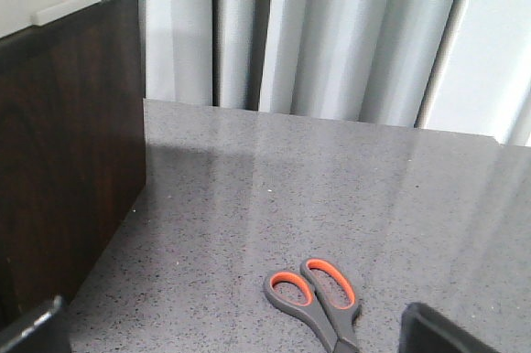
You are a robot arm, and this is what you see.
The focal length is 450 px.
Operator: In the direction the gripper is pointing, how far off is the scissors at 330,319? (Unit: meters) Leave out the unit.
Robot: 0.206
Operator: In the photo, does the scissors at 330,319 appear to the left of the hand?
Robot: Nope
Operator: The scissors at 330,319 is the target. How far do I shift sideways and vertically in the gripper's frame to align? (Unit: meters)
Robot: right by 0.074, down by 0.137
